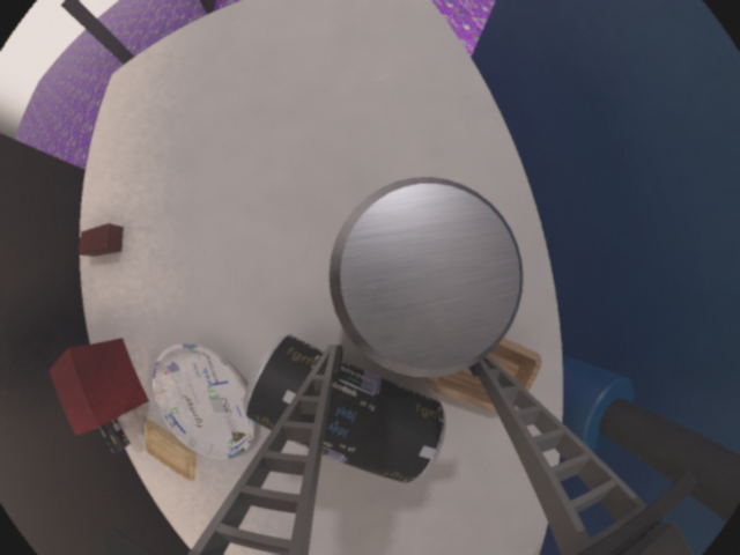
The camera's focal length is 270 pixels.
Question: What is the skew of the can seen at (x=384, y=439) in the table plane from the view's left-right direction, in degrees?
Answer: Approximately 25°.

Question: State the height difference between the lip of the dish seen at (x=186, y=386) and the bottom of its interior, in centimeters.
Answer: Approximately 1.8 cm.

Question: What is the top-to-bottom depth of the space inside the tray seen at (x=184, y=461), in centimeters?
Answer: Approximately 0.8 cm.

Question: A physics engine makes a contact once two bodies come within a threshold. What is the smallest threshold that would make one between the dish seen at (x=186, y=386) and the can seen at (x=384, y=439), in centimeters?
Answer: Approximately 1.0 cm.

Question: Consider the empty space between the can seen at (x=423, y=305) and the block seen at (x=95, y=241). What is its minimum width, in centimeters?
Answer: Approximately 25.2 cm.

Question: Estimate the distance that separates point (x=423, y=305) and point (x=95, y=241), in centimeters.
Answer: Approximately 32.3 cm.

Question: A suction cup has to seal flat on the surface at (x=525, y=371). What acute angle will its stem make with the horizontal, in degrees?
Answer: Approximately 1°.

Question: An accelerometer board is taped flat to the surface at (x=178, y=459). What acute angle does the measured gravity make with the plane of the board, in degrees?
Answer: Approximately 89°.

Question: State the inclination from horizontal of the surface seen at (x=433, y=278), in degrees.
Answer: Approximately 0°.

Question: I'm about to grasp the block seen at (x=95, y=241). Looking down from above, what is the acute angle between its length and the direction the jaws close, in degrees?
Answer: Approximately 2°.

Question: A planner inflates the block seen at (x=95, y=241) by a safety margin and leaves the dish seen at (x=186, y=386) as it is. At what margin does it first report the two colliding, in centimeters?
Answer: Approximately 12.6 cm.

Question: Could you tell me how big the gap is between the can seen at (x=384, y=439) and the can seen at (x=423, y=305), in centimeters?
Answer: Approximately 3.1 cm.

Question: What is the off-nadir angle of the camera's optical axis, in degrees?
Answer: Approximately 2°.

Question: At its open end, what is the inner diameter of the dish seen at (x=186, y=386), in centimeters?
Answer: Approximately 10.3 cm.

